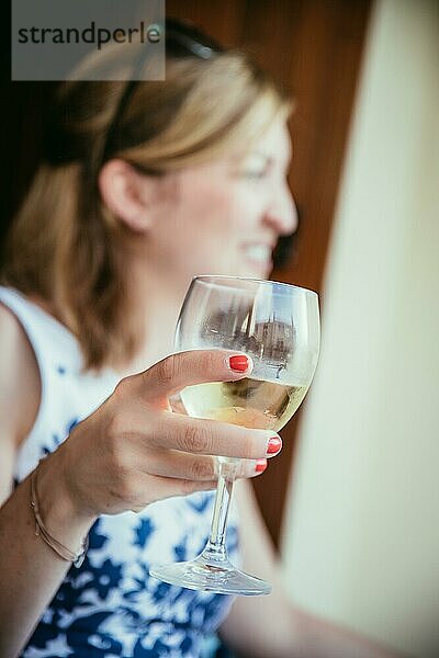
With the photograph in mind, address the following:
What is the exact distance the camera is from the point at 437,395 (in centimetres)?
231

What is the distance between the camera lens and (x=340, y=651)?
1.41 metres

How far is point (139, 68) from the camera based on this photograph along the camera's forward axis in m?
1.47

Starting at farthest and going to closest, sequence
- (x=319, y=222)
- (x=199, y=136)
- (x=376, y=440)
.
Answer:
1. (x=376, y=440)
2. (x=319, y=222)
3. (x=199, y=136)

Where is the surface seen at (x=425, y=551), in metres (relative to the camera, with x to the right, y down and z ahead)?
(0.51, 0.56, 2.30)

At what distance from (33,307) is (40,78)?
1.45 feet

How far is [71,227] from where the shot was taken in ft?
4.92

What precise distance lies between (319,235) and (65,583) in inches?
42.0

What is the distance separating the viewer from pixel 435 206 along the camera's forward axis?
232 cm

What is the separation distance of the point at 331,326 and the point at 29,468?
1090 mm

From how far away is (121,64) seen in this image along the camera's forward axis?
1.48 m

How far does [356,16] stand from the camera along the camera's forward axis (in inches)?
79.5

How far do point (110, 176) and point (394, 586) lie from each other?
138 cm

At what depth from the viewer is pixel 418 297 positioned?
2332mm

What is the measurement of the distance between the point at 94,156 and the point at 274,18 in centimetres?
58

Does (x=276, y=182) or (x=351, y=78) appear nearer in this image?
(x=276, y=182)

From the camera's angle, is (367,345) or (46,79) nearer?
(46,79)

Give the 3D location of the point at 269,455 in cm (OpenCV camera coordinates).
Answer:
(4, 10, 73)

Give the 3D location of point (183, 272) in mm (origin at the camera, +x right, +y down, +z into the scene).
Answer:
(-58, -93, 1507)

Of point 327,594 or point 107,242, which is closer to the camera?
point 107,242

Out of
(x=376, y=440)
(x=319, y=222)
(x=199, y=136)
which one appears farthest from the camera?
(x=376, y=440)

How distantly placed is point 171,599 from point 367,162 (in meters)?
1.27

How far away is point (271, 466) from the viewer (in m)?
2.01
